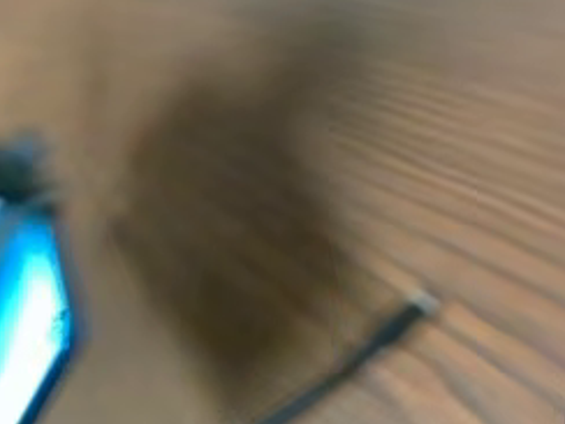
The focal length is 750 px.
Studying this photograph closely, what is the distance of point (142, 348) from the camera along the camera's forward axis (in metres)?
0.35

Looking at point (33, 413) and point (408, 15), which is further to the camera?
point (408, 15)

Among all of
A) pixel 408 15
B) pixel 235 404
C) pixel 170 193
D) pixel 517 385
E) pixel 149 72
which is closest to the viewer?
pixel 517 385

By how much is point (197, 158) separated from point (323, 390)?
148 millimetres

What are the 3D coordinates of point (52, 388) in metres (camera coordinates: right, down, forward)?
(-0.071, 0.054, 0.224)

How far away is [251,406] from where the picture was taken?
0.31m

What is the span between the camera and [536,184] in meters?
0.29

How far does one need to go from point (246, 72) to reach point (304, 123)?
58 millimetres

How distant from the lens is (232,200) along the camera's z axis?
14.46 inches

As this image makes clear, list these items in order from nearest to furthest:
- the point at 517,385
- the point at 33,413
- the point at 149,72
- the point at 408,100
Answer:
the point at 33,413 < the point at 517,385 < the point at 408,100 < the point at 149,72

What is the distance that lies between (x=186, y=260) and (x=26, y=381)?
0.471 feet

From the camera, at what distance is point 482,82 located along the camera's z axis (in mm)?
323

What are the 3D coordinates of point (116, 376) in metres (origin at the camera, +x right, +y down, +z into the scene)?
(-0.080, 0.079, 0.356)

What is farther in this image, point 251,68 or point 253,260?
point 251,68

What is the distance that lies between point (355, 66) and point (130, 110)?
0.481 feet

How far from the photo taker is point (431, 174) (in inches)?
12.45

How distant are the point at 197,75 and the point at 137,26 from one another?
8.2 centimetres

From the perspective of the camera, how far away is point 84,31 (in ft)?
1.68

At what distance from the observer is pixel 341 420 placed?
289 millimetres

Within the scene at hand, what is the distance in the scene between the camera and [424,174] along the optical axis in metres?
0.32

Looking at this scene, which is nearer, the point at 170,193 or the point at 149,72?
the point at 170,193

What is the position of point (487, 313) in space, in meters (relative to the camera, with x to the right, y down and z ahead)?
(0.071, 0.036, 0.279)

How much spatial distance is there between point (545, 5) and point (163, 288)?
0.21 metres
